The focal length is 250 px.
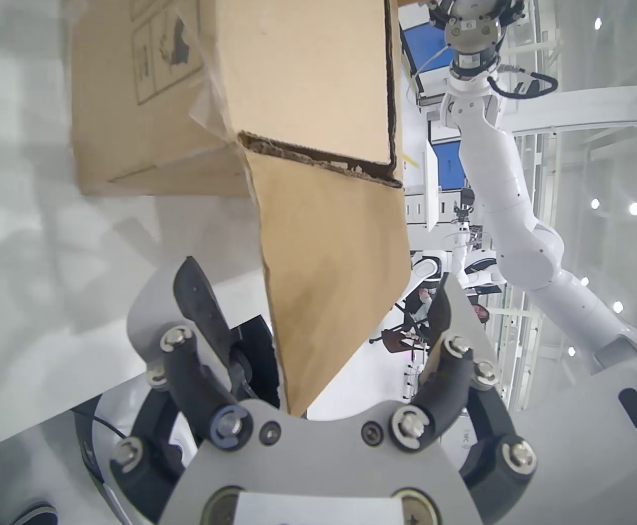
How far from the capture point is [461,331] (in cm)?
8.8

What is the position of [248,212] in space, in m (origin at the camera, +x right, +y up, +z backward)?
(-0.090, 0.065, -0.311)

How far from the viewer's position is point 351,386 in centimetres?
238.9

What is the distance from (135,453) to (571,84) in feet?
23.846

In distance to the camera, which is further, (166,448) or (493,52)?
(493,52)

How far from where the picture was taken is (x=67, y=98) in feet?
0.504

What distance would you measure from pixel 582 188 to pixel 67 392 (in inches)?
306.30

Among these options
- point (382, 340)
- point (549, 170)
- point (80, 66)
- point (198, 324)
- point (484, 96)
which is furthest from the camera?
point (549, 170)

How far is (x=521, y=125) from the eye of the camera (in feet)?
13.688

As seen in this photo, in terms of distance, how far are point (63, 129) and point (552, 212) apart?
7539 millimetres

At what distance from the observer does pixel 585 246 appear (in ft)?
15.965

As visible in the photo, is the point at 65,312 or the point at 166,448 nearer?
the point at 166,448

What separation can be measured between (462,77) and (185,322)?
18.74 inches

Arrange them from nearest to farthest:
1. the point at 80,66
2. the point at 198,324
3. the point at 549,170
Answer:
1. the point at 198,324
2. the point at 80,66
3. the point at 549,170

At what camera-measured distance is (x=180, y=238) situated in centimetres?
23.4

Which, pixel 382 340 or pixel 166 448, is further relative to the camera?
pixel 382 340

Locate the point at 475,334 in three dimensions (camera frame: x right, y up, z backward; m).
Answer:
(0.058, -0.027, -0.087)

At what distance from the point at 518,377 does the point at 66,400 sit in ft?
23.176

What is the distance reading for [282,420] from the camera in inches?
2.43

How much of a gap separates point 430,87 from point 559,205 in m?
3.999

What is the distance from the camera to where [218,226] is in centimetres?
27.2

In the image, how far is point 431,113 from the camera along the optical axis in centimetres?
499.1

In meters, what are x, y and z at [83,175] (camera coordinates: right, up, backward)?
(-0.159, 0.059, -0.156)
